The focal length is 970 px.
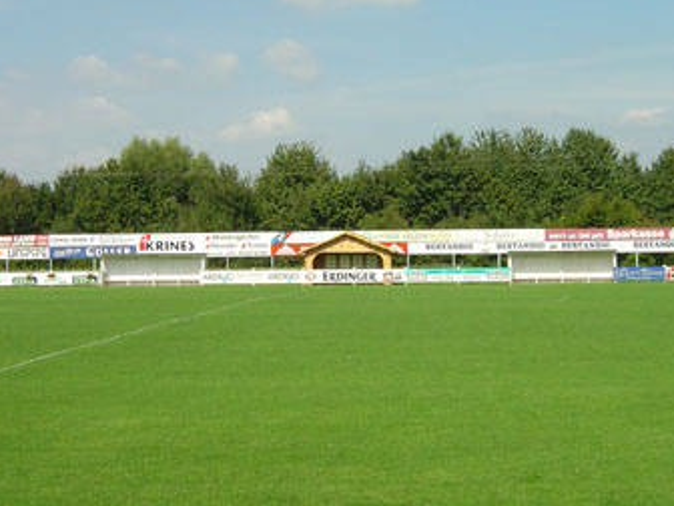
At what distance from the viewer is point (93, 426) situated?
11342 mm

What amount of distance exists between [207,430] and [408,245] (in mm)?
53624

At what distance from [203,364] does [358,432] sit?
7456 millimetres

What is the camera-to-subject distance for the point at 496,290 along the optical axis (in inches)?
1948

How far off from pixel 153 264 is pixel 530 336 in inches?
1845

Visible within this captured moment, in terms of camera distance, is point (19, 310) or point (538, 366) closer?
point (538, 366)

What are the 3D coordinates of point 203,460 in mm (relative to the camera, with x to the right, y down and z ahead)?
(-1286, 2005, 9337)

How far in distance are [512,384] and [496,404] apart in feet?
6.17

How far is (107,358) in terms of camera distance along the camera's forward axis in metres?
18.8

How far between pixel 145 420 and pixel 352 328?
13.9m

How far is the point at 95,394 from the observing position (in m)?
13.9

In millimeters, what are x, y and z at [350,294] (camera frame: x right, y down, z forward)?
(637, 2007, 47051)

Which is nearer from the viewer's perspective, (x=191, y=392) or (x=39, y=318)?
(x=191, y=392)

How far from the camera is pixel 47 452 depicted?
989 centimetres

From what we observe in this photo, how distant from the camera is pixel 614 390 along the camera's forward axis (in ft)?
43.6

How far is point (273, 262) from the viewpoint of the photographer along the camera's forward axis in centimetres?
6713

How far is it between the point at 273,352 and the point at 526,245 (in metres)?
45.3

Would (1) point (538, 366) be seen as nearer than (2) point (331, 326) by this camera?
Yes

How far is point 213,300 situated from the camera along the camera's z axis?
138 feet

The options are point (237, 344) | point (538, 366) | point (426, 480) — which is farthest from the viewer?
point (237, 344)

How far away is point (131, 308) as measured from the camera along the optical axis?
118ft

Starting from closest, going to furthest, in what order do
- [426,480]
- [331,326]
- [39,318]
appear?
1. [426,480]
2. [331,326]
3. [39,318]

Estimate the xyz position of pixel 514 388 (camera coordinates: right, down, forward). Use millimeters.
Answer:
(2525, 1928, 13702)
